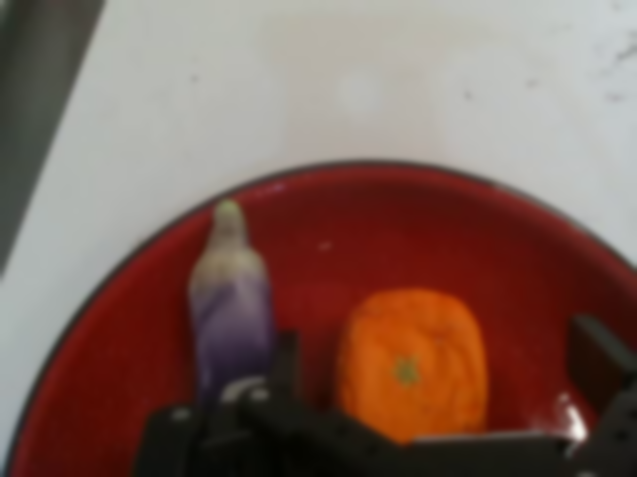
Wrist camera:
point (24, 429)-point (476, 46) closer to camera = point (24, 429)
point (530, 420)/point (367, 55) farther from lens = point (367, 55)
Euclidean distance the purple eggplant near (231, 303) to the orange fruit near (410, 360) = 66 millimeters
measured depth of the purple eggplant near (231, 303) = 213 millimeters
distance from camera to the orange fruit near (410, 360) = 190 millimeters
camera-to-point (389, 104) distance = 285 millimeters
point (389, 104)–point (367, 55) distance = 31 millimeters
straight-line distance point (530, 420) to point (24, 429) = 180 millimeters
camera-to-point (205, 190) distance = 276 millimeters
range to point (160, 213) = 273 millimeters
